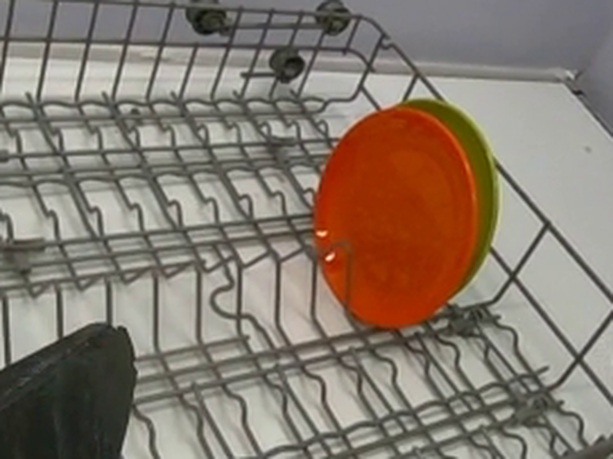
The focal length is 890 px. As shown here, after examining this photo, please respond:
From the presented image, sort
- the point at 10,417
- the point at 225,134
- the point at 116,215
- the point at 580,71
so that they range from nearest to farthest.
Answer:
the point at 10,417, the point at 116,215, the point at 225,134, the point at 580,71

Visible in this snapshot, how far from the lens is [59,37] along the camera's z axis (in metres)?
0.668

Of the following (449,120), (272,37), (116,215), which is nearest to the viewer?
(449,120)

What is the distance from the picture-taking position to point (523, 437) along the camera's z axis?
590 mm

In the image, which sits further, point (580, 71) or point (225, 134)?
point (580, 71)

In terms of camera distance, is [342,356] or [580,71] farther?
[580,71]

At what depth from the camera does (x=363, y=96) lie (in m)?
0.851

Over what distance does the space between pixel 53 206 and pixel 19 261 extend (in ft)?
0.191

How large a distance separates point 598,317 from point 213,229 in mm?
325

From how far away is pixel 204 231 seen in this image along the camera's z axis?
2.104 ft

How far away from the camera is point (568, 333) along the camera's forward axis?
690 mm

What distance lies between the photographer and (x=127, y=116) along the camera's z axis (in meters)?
0.706

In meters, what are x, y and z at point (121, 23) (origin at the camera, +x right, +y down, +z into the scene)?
(-0.152, -0.171, 0.759)

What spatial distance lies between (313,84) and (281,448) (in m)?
0.411

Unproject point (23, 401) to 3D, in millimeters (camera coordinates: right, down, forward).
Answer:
(-35, 21, 114)

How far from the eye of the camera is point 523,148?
884 millimetres

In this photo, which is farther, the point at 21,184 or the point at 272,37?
the point at 272,37

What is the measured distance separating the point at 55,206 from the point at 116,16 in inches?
8.41

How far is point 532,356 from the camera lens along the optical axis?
2.148 feet

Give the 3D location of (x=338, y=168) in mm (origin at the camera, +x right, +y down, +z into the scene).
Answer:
(24, -44, 641)

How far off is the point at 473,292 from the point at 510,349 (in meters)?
0.058

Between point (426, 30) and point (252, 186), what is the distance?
0.333 meters

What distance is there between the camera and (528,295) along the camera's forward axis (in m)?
0.657
